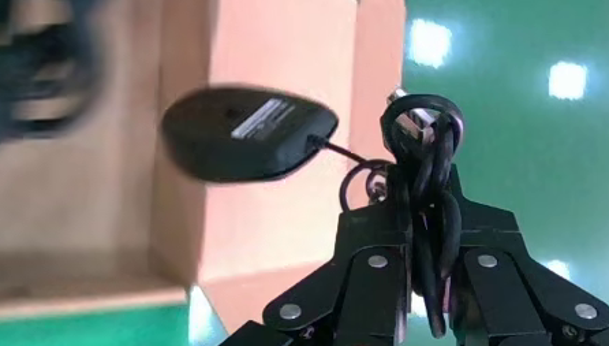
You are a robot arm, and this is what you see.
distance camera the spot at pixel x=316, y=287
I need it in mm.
108 millimetres.
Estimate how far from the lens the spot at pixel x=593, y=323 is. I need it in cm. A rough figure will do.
9 centimetres.
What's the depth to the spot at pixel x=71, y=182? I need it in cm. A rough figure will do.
35 centimetres.
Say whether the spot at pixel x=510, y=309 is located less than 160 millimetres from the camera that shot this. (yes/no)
Yes.
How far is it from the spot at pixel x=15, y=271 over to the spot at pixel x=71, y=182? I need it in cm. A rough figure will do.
5 centimetres.
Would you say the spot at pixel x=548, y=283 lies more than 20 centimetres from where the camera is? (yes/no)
No.
